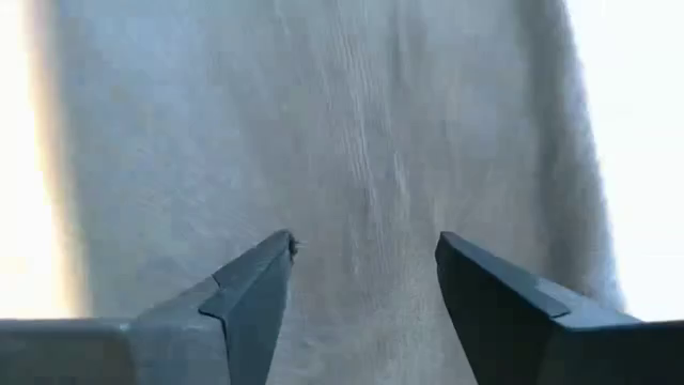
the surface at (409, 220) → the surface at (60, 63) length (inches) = 5.6
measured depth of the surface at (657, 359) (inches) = 1.6
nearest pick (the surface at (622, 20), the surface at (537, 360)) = surface at (537, 360)
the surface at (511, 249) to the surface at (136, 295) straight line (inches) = 5.6
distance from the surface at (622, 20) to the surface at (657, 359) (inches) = 5.8
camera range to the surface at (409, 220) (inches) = 5.1
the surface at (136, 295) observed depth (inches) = 5.0
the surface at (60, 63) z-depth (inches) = 5.0
